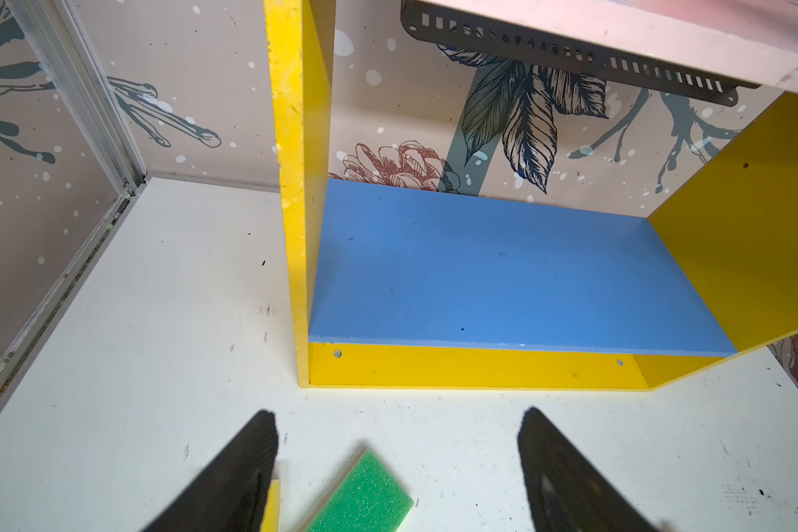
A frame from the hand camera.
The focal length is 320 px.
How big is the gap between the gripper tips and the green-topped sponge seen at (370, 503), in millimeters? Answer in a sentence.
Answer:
Right now, the green-topped sponge seen at (370, 503) is 306 millimeters from the gripper tips.
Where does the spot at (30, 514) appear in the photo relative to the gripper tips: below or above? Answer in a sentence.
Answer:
In the photo, the spot at (30, 514) is below the gripper tips.
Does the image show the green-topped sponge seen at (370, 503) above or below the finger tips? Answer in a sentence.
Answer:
The green-topped sponge seen at (370, 503) appears below the finger tips in the image.
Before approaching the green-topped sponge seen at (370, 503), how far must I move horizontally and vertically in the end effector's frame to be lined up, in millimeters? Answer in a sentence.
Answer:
In the gripper frame, pointing the fingers straight at the green-topped sponge seen at (370, 503) calls for a shift of 23 millimeters left and 281 millimeters down.
